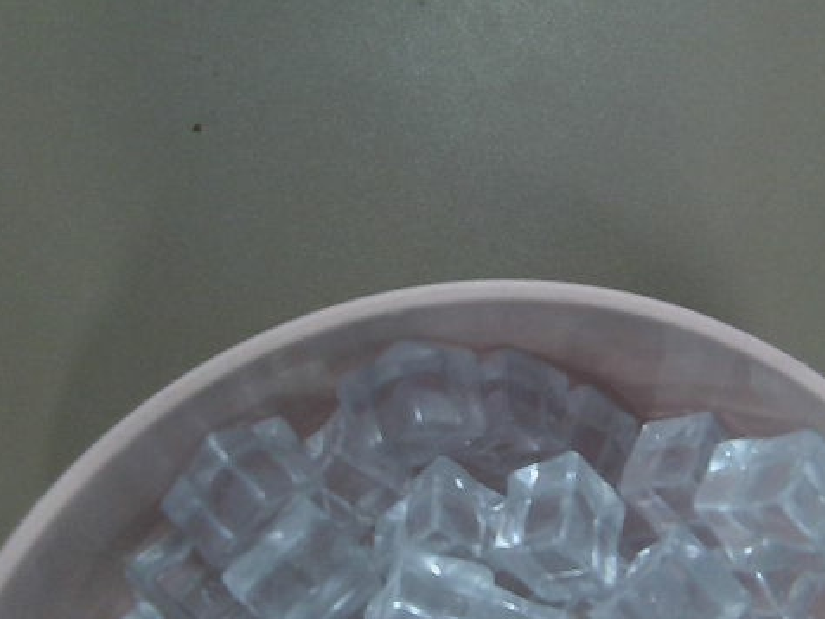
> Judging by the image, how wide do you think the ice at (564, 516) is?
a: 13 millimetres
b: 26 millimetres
b
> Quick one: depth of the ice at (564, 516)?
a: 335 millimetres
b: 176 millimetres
b
